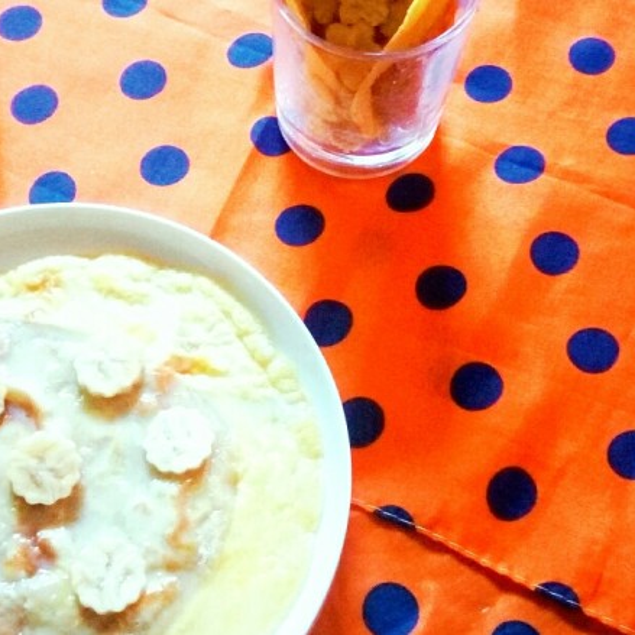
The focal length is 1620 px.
Q1. Sanity check: how long is the glass base really, in centimeters? Roughly is fine. Digits only.
A1. 5

Q2. gripper aperture needed for the banana slice @ (109, 574), in centimeters? Roughly is fine. Digits only.
A2. 3

Q3. Please tell me the depth of the banana slice @ (109, 574) as seen from the camera. Report lengths in centimeters. Roughly is fine. Digits only.
A3. 57

